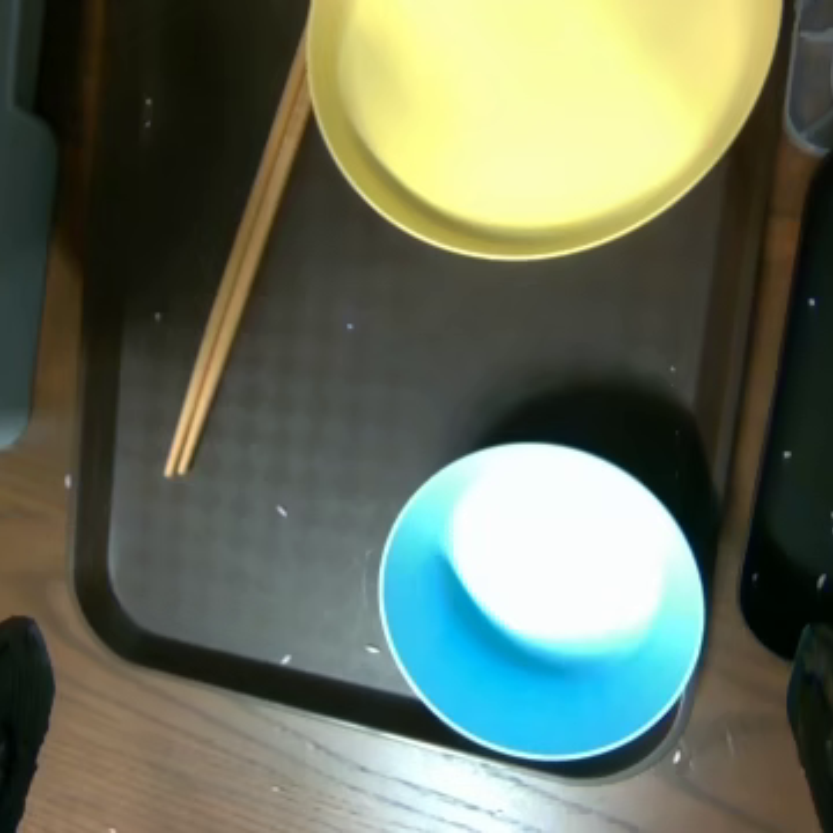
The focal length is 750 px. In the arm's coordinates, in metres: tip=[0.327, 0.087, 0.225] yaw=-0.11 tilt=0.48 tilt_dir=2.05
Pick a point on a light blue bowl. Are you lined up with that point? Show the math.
Light blue bowl: at (547, 706)
Where the gripper would land: (561, 481)
Error right in the image ≈ -0.003 m
Error up in the image ≈ -0.091 m
Image right, in the arm's axes = (cos(yaw), sin(yaw)) = (cos(-0.11), sin(-0.11)) = (0.994, -0.110)
Image up, in the arm's axes = (-sin(yaw), cos(yaw)) = (0.110, 0.994)
Move = error right · image right + error up · image up = -0.003 · (0.994, -0.110) + (-0.091) · (0.110, 0.994) = (-0.013, -0.090) m
New position = tip + move = (0.327, 0.087) + (-0.013, -0.090) = (0.314, -0.003) m
Distance to move = √((-0.013)² + (-0.090)²) = 0.091 m
Lined up (within 0.02 m)? 0.091 ≥ 0.02, so no
